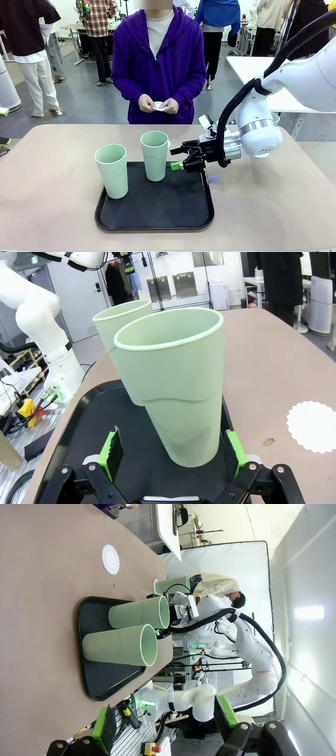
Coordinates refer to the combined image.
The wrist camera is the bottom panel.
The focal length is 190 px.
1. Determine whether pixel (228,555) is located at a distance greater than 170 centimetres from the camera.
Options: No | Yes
Yes
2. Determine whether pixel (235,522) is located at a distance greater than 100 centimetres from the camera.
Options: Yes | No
Yes
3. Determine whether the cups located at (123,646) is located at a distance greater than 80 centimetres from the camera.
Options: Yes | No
No
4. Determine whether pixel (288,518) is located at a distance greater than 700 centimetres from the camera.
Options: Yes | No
No
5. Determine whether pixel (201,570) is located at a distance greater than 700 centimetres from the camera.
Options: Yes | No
No
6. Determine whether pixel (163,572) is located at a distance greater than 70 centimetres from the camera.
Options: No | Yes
Yes
